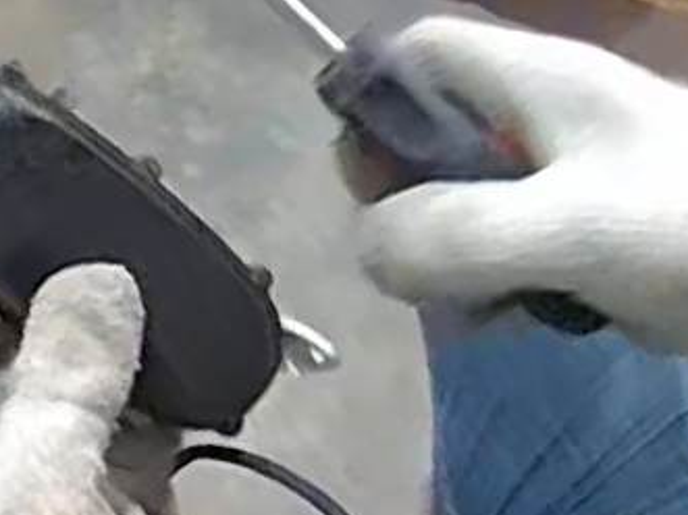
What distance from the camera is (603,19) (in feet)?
3.715

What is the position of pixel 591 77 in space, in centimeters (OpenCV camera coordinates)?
(6.7, -4.8, 33.7)

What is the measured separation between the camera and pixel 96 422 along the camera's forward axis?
0.326m

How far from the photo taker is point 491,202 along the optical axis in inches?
12.73

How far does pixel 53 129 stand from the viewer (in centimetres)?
35.3

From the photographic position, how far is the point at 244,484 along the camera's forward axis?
3.288 ft

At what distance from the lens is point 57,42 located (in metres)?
1.174

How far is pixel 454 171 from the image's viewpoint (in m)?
0.343

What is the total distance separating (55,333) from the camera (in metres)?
0.333

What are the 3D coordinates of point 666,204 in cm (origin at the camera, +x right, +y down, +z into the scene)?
(8.1, -1.3, 31.2)

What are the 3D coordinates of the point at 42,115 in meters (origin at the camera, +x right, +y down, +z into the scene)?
(-0.082, -0.039, 0.352)

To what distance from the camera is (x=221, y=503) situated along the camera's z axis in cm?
98.9
